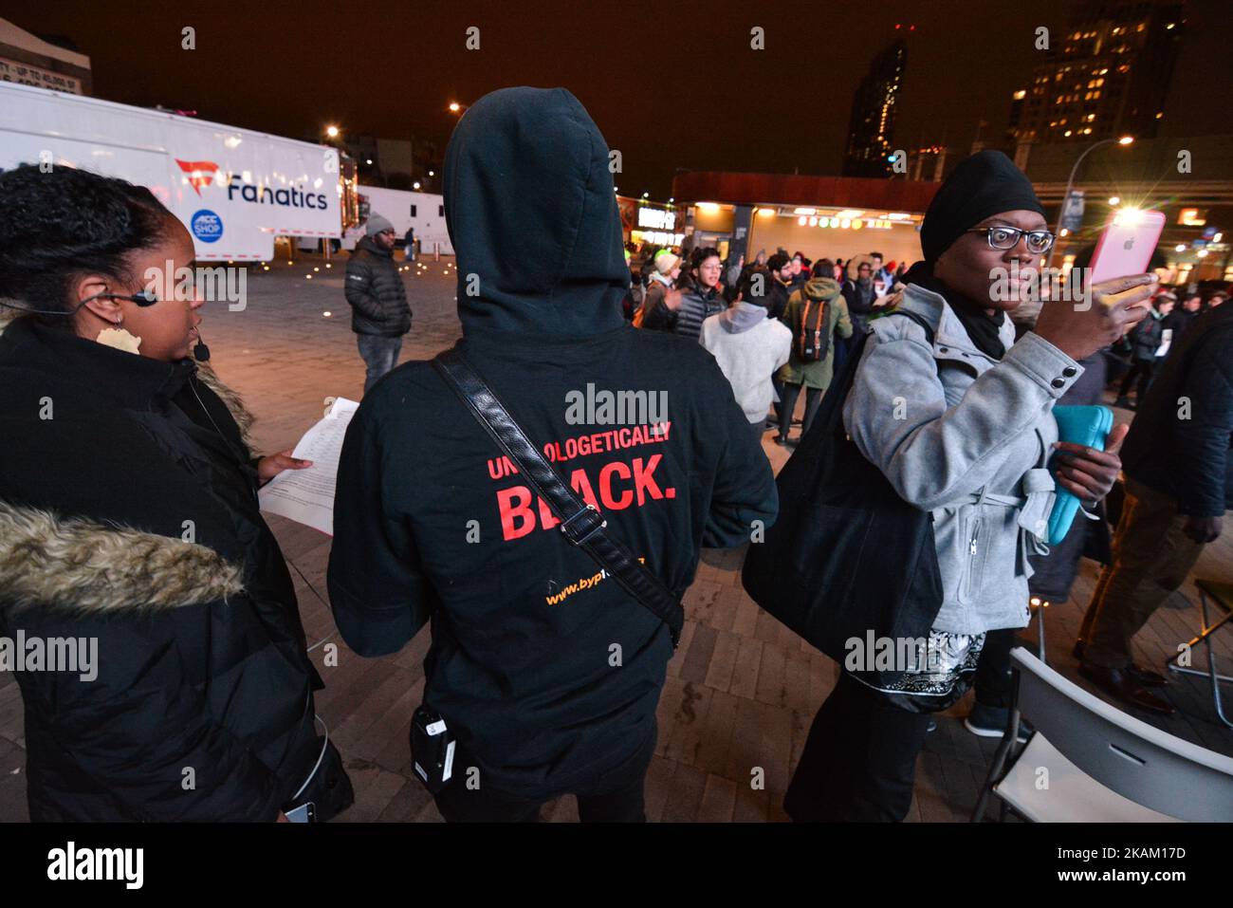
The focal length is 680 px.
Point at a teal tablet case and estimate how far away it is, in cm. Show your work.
Position in the image: (1083, 435)
Edge pixels: (1055, 545), (1089, 407)
Size in pixels = √((1089 − 1055)² + (545 − 407)²) = 142 px
Physical size ≈ 20.4 cm
Distance = focal length × physical size / size in pixels = 680 × 20.4 / 142 = 97.7 cm
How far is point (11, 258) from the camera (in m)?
0.728
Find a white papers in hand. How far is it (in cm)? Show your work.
Position in the image: (313, 479)
Edge pixels: (292, 520), (345, 398)
Size in pixels = √((345 − 292)² + (520 − 398)²) = 133 px
Physical size ≈ 19.4 cm
Distance = focal length × physical size / size in pixels = 680 × 19.4 / 133 = 99.2 cm
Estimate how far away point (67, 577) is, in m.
0.685
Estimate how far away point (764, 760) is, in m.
1.448
